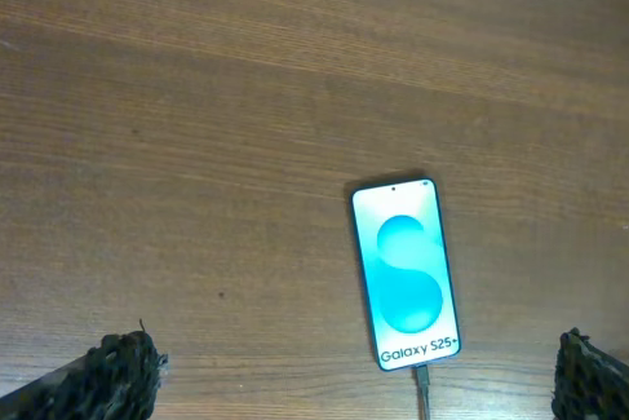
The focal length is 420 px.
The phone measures 7.5cm across.
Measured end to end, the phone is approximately 15.8cm.
